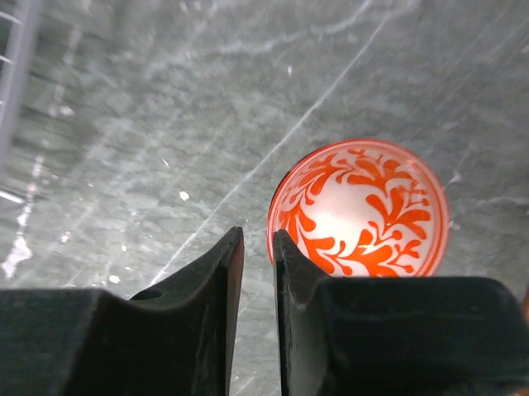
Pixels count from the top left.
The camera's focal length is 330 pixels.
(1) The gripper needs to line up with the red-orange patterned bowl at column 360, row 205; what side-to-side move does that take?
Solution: Right 7.0 cm
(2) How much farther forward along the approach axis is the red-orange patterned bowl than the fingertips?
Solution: Approximately 6.7 cm
